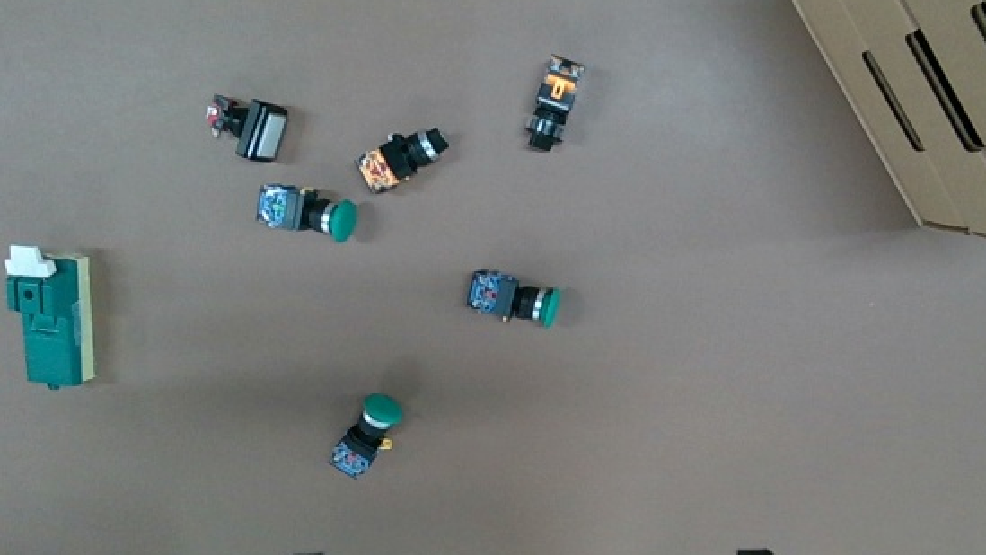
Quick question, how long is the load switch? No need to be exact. 0.12m
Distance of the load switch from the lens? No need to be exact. 0.62m
